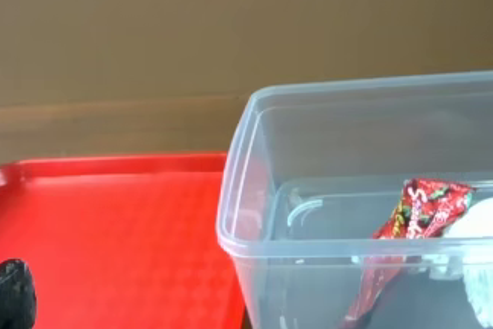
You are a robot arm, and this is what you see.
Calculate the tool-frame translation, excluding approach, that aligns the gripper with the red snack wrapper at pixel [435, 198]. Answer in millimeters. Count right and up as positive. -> [113, -132]
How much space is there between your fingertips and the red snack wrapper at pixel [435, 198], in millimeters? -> 275
